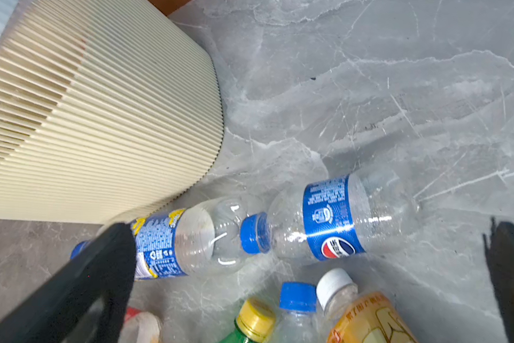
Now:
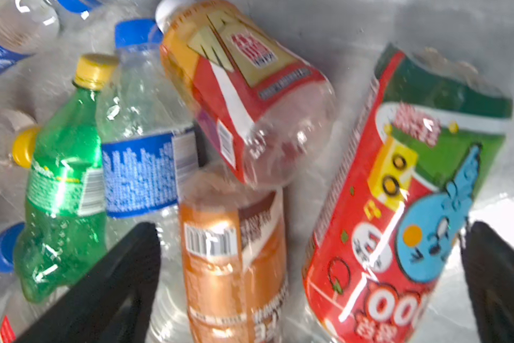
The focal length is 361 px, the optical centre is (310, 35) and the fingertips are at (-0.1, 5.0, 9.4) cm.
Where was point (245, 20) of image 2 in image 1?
[405, 326]
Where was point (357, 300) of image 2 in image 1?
out of view
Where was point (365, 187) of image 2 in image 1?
out of view
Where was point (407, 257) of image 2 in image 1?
out of view
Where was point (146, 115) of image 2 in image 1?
out of view
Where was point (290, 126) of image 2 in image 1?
out of view
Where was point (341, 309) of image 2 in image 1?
out of view
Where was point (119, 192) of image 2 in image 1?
out of view
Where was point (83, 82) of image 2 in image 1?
[243, 326]
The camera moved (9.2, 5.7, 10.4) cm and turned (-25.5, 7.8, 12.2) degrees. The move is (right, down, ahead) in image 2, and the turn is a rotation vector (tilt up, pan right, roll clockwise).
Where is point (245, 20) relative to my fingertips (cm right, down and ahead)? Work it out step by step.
Match in image 1: (405, 326)
Lens distortion: small
With the camera's turn undone = (405, 326) rotated by (25.5, -7.8, -12.2) degrees = (372, 102)
Disparity in x = 372 - 245 = 127 px
Pixels from centre = 372 - 310 = 62 px
Depth = (focal length * move right - pixels from centre * move ahead) / disparity = (361 * 9.2 - 62 * 10.4) / 127 = (3321.2 - 644.8) / 127 = 2676.4 / 127 = 21.1 cm
Right of the camera = (x - centre x) * depth / focal length = (245 - 310) * 21.1 / 361 = -3.8 cm
Down from the camera = (y - centre y) * depth / focal length = (20 - 35) * 21.1 / 361 = -0.9 cm
Offset = (right, down, depth) - fingertips = (-3.8, -0.9, 21.1) - (-0.1, 5.0, 9.4) = (-3.7, -5.9, 11.7) cm
Would closing now pinch that exact spot? no
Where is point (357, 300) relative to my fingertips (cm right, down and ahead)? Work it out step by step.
Match in image 1: out of view, so can't triangulate
Estimated depth ~ 15.3 cm
Right of the camera ~ 2.0 cm
Down from the camera ~ 10.6 cm
Offset = (right, down, depth) - fingertips = (2.0, 10.6, 15.3) - (-0.1, 5.0, 9.4) = (2.1, 5.6, 5.9) cm
Would closing now pinch that exact spot? no
